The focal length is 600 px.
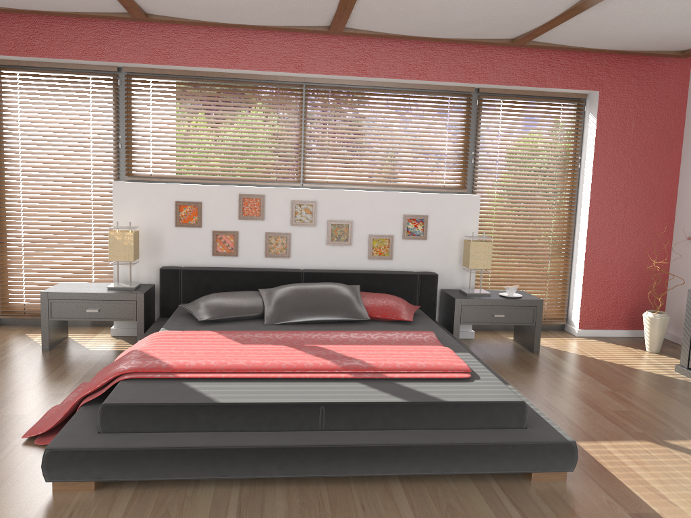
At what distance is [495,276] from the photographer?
5.29 m

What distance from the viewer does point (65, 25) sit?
4470 mm

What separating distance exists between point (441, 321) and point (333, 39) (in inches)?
94.7

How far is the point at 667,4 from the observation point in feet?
11.4

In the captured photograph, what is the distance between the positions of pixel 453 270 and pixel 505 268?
24.6 inches

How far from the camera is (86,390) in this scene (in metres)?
2.81

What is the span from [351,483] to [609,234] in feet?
12.1

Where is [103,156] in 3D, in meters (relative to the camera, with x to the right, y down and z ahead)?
(-1.93, -0.82, 4.78)

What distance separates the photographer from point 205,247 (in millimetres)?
4696

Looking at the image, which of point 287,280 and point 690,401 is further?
point 287,280

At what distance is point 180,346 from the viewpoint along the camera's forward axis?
3177 mm

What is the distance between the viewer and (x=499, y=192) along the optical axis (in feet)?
17.1

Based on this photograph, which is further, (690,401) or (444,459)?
(690,401)

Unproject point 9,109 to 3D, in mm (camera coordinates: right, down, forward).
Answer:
(-2628, -1168, 4674)

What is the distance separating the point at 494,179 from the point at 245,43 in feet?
7.73

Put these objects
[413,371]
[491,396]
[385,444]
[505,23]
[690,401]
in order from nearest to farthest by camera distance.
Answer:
[385,444] < [491,396] < [413,371] < [690,401] < [505,23]

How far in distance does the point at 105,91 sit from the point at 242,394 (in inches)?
127

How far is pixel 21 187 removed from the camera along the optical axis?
475cm

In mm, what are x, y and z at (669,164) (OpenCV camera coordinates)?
(2786, -811, 5153)

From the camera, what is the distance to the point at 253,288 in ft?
15.1

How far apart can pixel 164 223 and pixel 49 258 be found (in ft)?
3.43

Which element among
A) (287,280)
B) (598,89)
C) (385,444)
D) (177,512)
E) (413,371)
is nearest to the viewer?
(177,512)

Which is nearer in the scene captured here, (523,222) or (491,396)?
(491,396)
